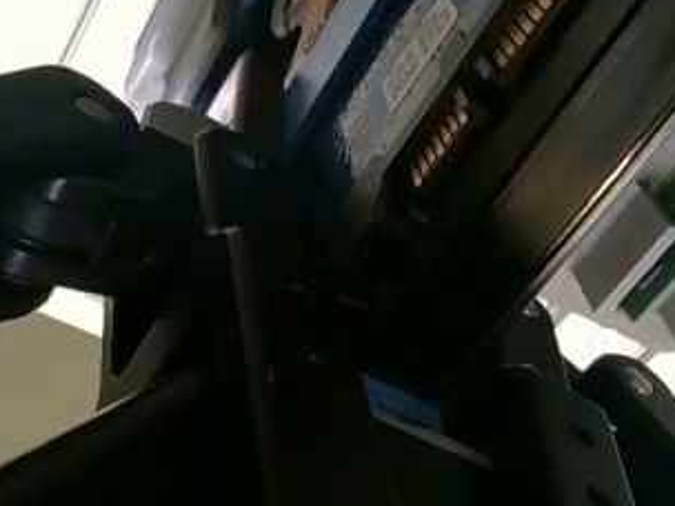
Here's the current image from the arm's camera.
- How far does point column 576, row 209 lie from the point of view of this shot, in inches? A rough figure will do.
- 4 inches
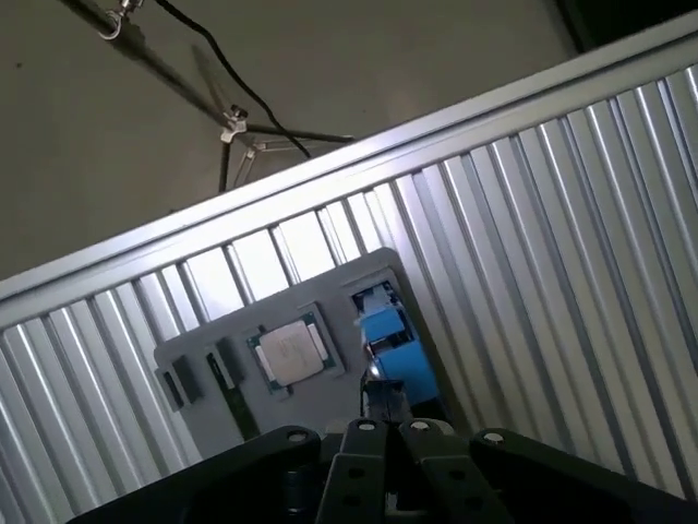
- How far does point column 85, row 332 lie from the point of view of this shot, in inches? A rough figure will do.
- 13 inches
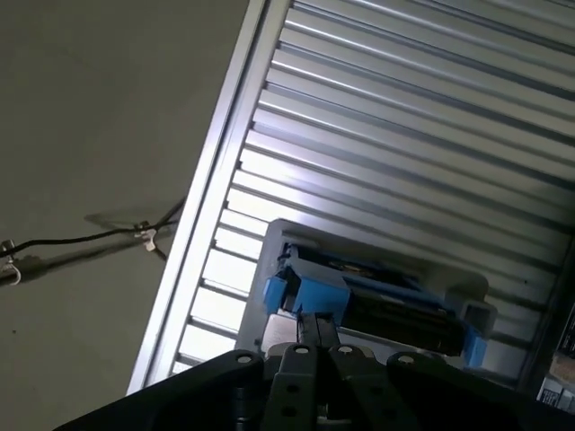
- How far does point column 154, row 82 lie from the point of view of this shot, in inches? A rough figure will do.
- 44 inches
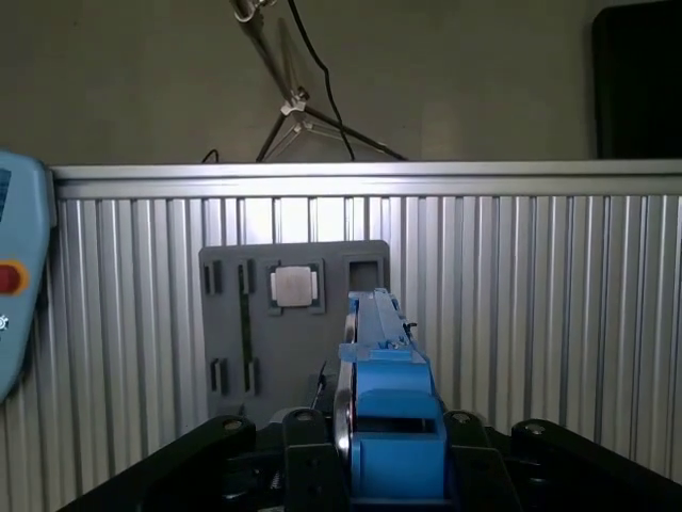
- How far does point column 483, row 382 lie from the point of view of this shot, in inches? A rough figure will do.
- 18 inches
